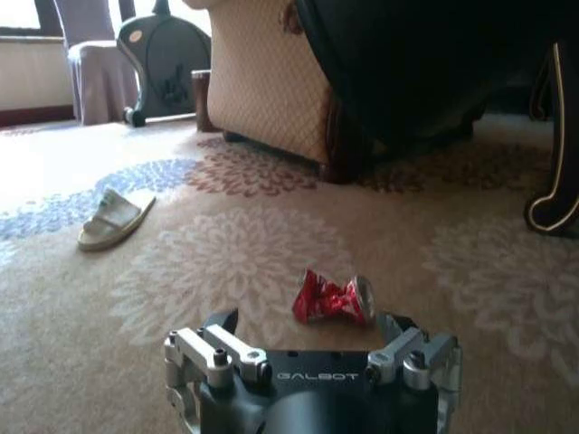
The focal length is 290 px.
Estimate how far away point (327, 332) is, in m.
0.41
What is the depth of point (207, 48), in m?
2.20
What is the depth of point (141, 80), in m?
2.02
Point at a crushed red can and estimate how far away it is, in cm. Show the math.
Position in the image: (320, 298)
Edge pixels: (297, 295), (373, 298)
Apparent span = √((373 − 297)² + (298 − 295)²) = 76 px
Physical span ≈ 10.8 cm
Distance = focal length × physical span / apparent span = 290 × 10.8 / 76 = 41.2 cm
